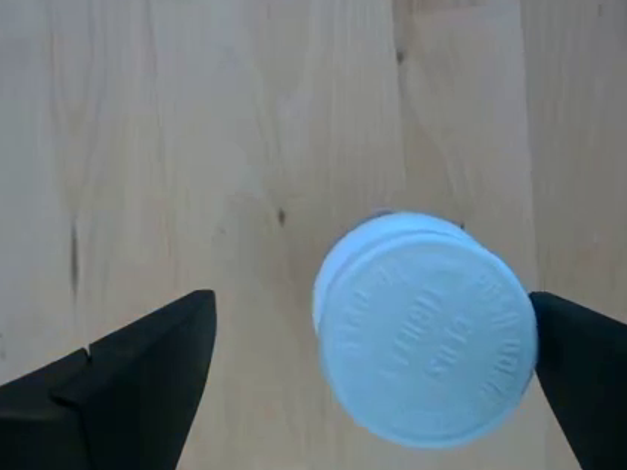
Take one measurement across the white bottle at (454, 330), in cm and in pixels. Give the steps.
True span ≈ 4.3 cm
Opposite edges: (315, 330), (537, 330)
Span in the image = 537 - 315 = 222 px
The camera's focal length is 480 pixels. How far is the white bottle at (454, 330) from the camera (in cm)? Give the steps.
Depth = focal length · true span / span in the image = 480 · 4.3 / 222 = 9.3 cm
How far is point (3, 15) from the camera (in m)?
0.20
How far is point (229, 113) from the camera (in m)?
0.19
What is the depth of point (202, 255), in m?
0.20
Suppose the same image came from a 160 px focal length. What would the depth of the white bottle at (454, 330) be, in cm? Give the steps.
Depth = focal length · true span / span in the image = 160 · 4.3 / 222 = 3.1 cm
